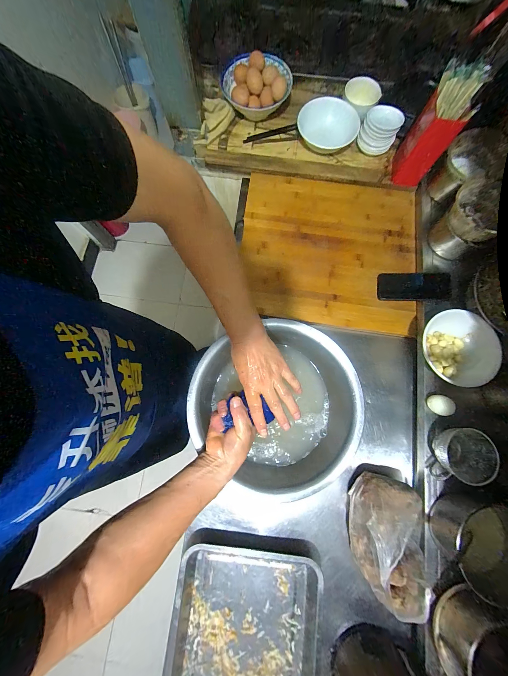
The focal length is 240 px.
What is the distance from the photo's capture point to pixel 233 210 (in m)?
0.888

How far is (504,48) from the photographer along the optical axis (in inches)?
18.10

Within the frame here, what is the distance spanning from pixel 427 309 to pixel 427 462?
1.180ft

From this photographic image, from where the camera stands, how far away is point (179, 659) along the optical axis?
0.484 metres

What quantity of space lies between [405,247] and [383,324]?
23.6 centimetres

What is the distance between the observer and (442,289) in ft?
1.930

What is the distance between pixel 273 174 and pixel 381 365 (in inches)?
24.81

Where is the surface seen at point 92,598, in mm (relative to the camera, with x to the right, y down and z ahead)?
(-186, 299, 270)

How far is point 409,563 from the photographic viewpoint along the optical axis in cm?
45.7

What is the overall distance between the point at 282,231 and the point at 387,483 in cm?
66.1

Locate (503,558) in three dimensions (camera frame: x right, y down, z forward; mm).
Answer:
(458, 405, 432)

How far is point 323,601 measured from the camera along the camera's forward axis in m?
0.507

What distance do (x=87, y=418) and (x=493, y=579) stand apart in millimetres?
724

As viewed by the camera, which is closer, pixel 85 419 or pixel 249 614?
pixel 85 419

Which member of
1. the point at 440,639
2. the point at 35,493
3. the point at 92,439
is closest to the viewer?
the point at 35,493

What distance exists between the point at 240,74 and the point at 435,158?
58.1 centimetres

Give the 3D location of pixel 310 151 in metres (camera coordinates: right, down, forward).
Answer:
(0.164, -0.547, 0.691)

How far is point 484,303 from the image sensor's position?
54.2 centimetres

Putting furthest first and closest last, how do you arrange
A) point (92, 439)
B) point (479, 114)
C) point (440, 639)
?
point (479, 114), point (440, 639), point (92, 439)

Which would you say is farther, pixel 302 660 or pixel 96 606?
pixel 302 660

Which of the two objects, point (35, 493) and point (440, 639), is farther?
point (440, 639)

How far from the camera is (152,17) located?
57.6 centimetres

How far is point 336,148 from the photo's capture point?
2.209ft
